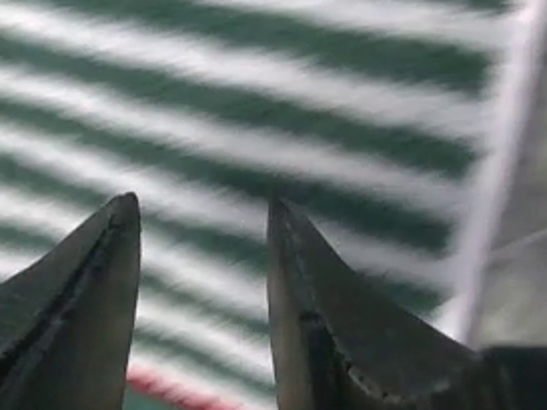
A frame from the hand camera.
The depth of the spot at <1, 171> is 0.198 m.
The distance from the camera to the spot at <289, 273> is 0.111 m.
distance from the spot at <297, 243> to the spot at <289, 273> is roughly 0.008 m
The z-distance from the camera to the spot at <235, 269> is 0.184 m.
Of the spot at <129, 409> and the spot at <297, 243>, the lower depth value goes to the spot at <297, 243>.
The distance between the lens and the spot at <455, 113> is 0.150 m.
